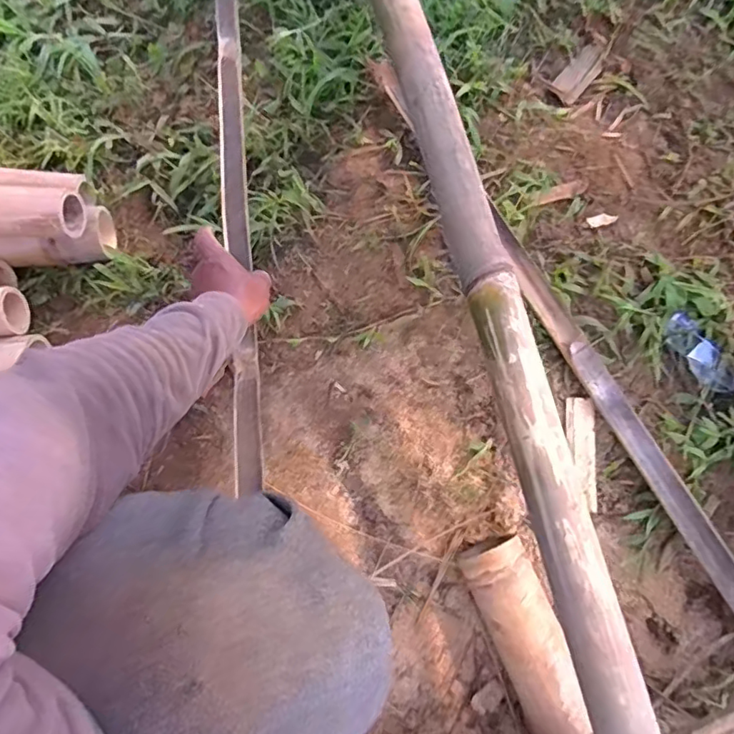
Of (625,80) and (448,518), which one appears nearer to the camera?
(448,518)

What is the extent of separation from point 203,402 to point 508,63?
2.090ft

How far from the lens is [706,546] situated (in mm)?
625

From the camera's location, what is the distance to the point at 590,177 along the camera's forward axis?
0.765 m

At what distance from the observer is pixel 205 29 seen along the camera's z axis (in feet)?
2.737

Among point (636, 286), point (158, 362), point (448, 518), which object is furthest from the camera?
point (636, 286)

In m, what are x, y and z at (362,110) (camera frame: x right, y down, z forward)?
(-0.007, -0.372, 0.790)

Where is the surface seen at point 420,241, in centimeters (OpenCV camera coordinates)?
(7.1, -16.7, 72.9)

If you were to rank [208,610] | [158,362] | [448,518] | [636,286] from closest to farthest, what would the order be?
[208,610], [158,362], [448,518], [636,286]

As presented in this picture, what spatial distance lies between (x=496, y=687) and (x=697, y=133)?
79.2 cm

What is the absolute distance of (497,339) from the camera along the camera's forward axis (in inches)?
20.59

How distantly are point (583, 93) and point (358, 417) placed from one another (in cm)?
59.0

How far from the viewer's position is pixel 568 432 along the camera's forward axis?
2.177 feet

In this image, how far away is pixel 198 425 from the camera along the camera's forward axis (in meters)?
0.668

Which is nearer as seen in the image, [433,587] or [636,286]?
[433,587]

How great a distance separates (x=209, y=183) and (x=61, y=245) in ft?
0.670

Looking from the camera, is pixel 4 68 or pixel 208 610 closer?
pixel 208 610

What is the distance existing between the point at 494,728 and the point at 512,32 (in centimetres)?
90.2

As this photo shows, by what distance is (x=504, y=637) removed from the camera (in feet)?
1.821

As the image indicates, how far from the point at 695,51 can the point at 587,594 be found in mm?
829

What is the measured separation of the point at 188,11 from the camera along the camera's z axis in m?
0.831

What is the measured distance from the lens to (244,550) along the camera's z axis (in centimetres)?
24.5

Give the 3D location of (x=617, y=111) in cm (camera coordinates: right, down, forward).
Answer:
(36.8, -37.5, 80.0)
